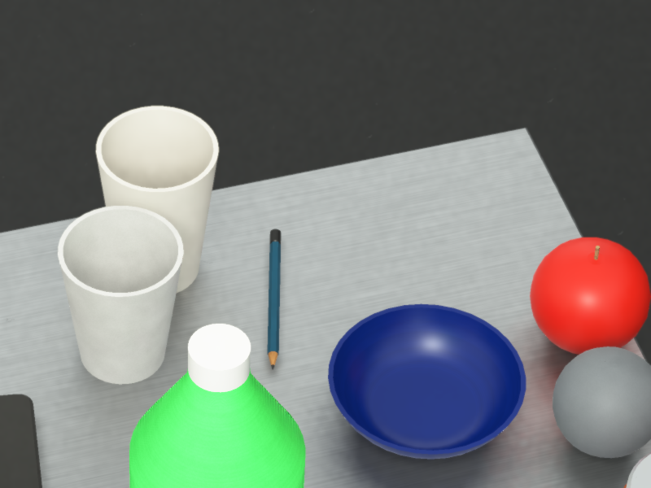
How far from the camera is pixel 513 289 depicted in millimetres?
1875

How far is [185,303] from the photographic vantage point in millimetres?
1856

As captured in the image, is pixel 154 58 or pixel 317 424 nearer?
pixel 317 424

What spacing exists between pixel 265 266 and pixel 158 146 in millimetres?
107

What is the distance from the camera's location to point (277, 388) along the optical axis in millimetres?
1810

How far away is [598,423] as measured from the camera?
1.738 m

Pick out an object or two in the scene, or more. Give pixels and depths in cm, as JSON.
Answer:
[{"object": "cup", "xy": [162, 172], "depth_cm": 185.6}, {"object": "ball", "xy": [605, 402], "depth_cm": 173.6}]

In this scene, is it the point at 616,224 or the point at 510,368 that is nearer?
the point at 510,368

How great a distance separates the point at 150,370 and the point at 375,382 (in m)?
0.138

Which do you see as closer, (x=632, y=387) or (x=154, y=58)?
(x=632, y=387)

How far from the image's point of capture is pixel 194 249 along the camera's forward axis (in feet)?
6.035

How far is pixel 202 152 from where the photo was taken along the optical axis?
182.7 centimetres

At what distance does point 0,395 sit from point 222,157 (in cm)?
149.3

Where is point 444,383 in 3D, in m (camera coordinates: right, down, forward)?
(0.073, 0.086, 1.813)

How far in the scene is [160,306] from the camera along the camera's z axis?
5.772 ft

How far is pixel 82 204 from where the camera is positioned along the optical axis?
10.511 feet

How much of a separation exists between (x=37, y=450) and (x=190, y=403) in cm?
34.6

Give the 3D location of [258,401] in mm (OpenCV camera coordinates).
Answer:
(-33, 77, 1439)
